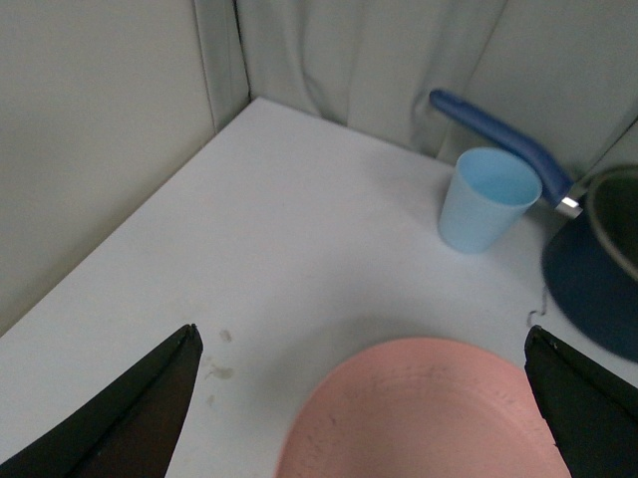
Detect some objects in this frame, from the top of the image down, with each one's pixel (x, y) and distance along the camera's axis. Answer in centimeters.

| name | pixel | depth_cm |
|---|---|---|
| gray curtain | [562, 73] | 34.1 |
| light blue cup | [490, 188] | 39.4 |
| pink plate | [429, 407] | 30.1 |

